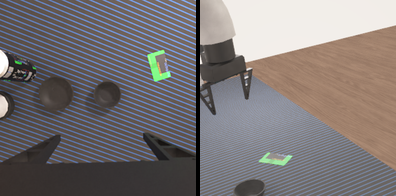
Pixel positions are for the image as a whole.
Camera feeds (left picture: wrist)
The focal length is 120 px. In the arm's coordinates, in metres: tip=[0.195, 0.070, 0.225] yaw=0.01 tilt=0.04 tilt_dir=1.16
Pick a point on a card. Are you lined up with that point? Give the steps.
Card: pixel (159, 65)
Spot straight below the gripper: (100, 106)
Offset right in the picture: about 0.189 m
Offset up in the picture: about 0.117 m
Picture right, in the arm's axes = (cos(yaw), sin(yaw)) = (cos(0.01), sin(0.01)) = (1.000, 0.010)
Picture up, in the arm's axes = (-sin(yaw), cos(yaw)) = (-0.010, 1.000)
Move = offset right * picture right + offset up * picture up = 0.189 * (1.000, 0.010) + 0.117 * (-0.010, 1.000) = (0.188, 0.119) m
New position = tip + move = (0.195, 0.070) + (0.188, 0.119) = (0.383, 0.189) m
Distance to move = sqrt(0.188^2 + 0.119^2) = 0.222 m
Lined up (within 0.02 m)? 0.222 >= 0.02, so no
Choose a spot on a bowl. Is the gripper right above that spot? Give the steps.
Bowl: pixel (107, 94)
Spot straight below the gripper: (100, 106)
Offset right in the picture: about 0.024 m
Offset up in the picture: about 0.032 m
Picture right, in the arm's axes = (cos(yaw), sin(yaw)) = (cos(0.01), sin(0.01)) = (1.000, 0.010)
Picture up, in the arm's axes = (-sin(yaw), cos(yaw)) = (-0.010, 1.000)
Move = offset right * picture right + offset up * picture up = 0.024 * (1.000, 0.010) + 0.032 * (-0.010, 1.000) = (0.024, 0.032) m
New position = tip + move = (0.195, 0.070) + (0.024, 0.032) = (0.219, 0.102) m
Distance to move = sqrt(0.024^2 + 0.032^2) = 0.040 m
Lined up (within 0.02 m)? 0.040 >= 0.02, so no
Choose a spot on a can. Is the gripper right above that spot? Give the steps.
Can: pixel (4, 66)
Spot straight below the gripper: (100, 106)
Offset right in the picture: about -0.195 m
Offset up in the picture: about 0.100 m
Picture right, in the arm's axes = (cos(yaw), sin(yaw)) = (cos(0.01), sin(0.01)) = (1.000, 0.010)
Picture up, in the arm's axes = (-sin(yaw), cos(yaw)) = (-0.010, 1.000)
Move = offset right * picture right + offset up * picture up = -0.195 * (1.000, 0.010) + 0.100 * (-0.010, 1.000) = (-0.196, 0.098) m
New position = tip + move = (0.195, 0.070) + (-0.196, 0.098) = (-0.001, 0.168) m
Distance to move = sqrt((-0.196)^2 + 0.098^2) = 0.219 m
Lined up (within 0.02 m)? 0.219 >= 0.02, so no
